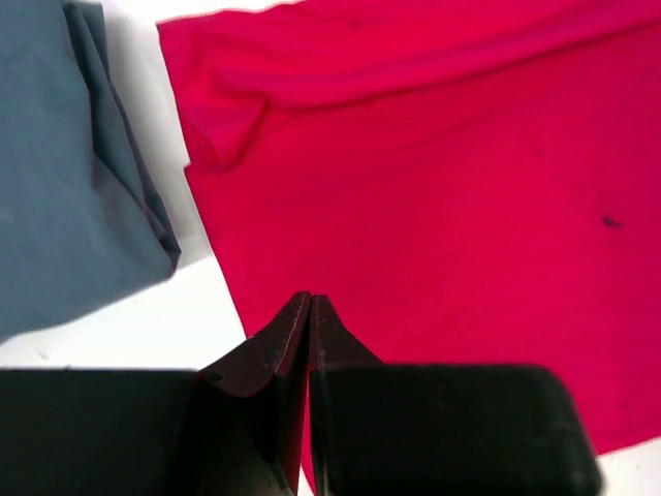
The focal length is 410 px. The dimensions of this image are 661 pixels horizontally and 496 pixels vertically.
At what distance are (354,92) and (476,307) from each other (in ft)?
0.59

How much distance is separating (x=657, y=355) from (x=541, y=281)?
0.12 m

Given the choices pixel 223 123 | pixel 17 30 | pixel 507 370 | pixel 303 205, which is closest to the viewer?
pixel 507 370

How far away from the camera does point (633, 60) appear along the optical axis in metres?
0.28

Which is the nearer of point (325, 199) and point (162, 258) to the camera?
point (162, 258)

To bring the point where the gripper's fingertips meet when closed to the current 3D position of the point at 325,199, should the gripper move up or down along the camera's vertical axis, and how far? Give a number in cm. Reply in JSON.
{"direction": "up", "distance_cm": 5.6}

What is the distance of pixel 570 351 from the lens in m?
0.32

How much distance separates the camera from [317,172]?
0.934 feet

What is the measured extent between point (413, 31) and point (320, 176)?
11.4 cm

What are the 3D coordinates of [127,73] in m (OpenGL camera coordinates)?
(-0.136, 0.123, -0.273)

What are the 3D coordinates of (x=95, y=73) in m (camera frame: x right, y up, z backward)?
(-0.131, 0.103, -0.227)

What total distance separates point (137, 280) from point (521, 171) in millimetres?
267

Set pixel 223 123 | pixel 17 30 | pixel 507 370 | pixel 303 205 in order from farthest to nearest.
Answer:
pixel 303 205
pixel 223 123
pixel 17 30
pixel 507 370

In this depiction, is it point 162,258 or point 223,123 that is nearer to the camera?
point 162,258

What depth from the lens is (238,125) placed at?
0.27m

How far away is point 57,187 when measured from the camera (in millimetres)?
210

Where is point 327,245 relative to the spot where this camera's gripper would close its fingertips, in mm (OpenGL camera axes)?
(7, 24, -144)

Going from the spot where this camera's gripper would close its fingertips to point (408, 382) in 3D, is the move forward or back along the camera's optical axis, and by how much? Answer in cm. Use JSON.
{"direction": "back", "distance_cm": 11.5}

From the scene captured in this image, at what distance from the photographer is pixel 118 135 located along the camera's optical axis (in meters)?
0.23

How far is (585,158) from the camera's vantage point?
11.46 inches

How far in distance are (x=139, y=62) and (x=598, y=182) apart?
0.34 m

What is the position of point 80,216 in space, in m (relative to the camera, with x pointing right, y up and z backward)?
(-0.130, 0.020, -0.211)

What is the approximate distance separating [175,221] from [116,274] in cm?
7.7

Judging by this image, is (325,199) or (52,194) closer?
(52,194)

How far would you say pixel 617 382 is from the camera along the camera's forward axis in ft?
1.05

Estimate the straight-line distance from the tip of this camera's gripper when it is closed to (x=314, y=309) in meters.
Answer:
0.03

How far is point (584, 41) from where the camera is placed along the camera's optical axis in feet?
0.90
